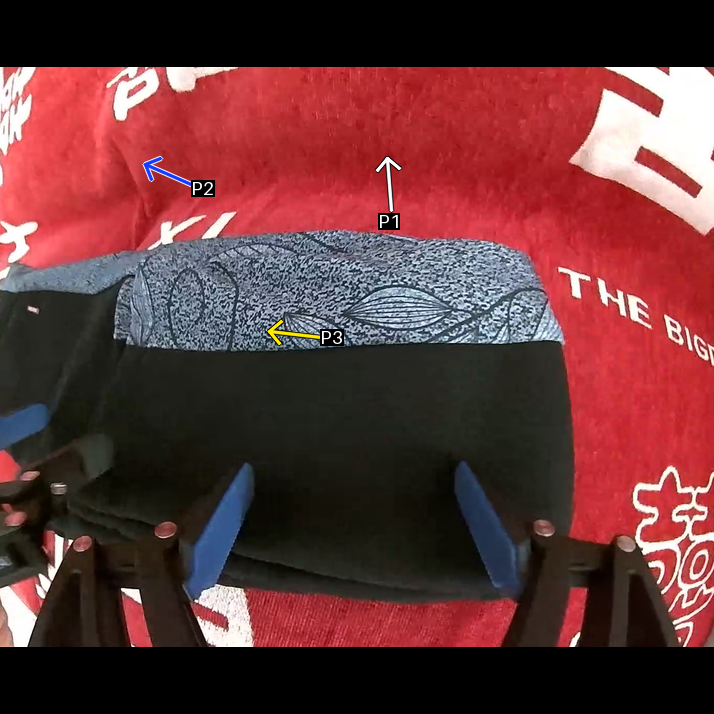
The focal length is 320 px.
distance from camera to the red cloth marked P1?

About 196mm

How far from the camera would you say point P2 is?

About 204mm

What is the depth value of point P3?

About 158mm

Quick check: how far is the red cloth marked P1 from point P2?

About 216mm

